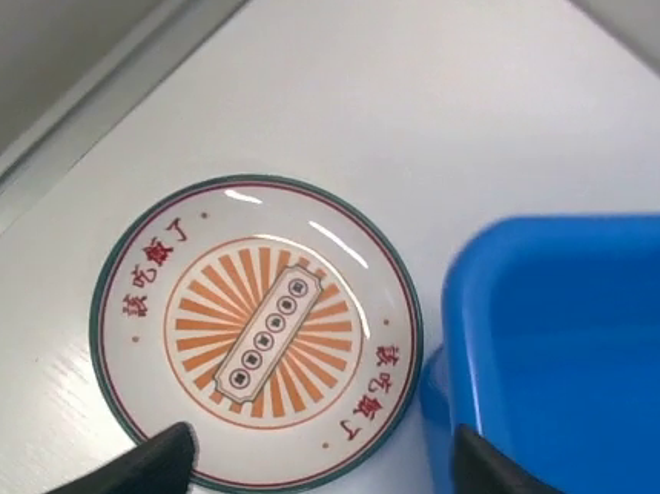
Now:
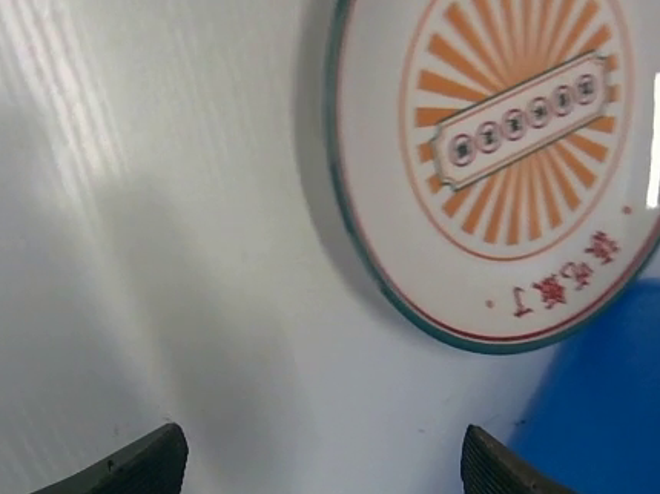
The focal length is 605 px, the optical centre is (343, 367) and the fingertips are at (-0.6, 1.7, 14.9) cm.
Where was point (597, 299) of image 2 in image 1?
[404, 387]
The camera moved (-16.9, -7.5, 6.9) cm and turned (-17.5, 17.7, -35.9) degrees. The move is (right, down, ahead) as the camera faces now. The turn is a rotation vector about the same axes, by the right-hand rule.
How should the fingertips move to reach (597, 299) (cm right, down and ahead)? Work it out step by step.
In image 1: (404, 387)
Lens distortion: small
Corrected for the turn = (404, 387) rotated by (17.5, -17.7, 35.9) degrees = (260, 183)
Parallax in x = 260 - 597 = -337 px
Pixels from centre = 260 - 343 = -83 px
Depth = (focal length × move right - pixels from centre × move ahead) / parallax = (605 × (-16.9) - (-83) × 6.9) / (-337) = (-10224.5 - (-572.7)) / (-337) = -9651.8 / (-337) = 28.6 cm
Right of the camera = (x - centre x) × depth / focal length = (597 - 343) × 28.6 / 605 = 12.0 cm
Down from the camera = (y - centre y) × depth / focal length = (299 - 367) × 28.6 / 605 = -3.2 cm
Offset = (right, down, depth) - fingertips = (12.0, -3.2, 28.6) - (-0.6, 1.7, 14.9) = (12.6, -4.9, 13.7) cm
If I closed now, would that point be between the fingertips? no
